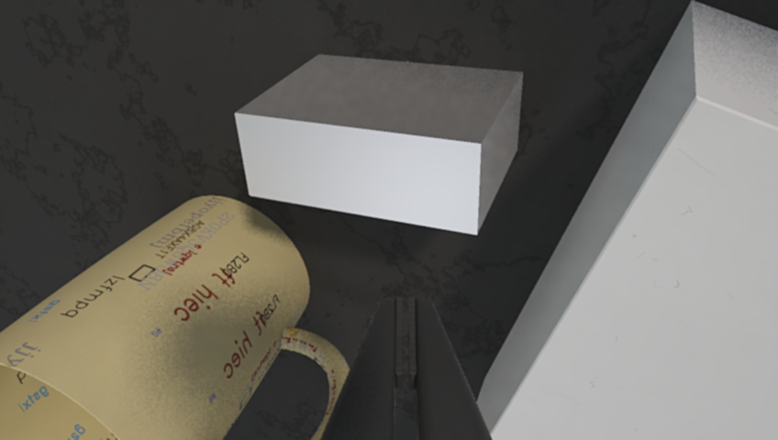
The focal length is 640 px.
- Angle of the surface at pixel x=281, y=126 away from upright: 90°
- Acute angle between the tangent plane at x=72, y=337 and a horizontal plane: 89°
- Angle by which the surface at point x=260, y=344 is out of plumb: 3°
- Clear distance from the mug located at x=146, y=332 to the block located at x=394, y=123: 56 millimetres
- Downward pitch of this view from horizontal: 51°
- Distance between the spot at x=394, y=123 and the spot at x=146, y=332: 115 millimetres
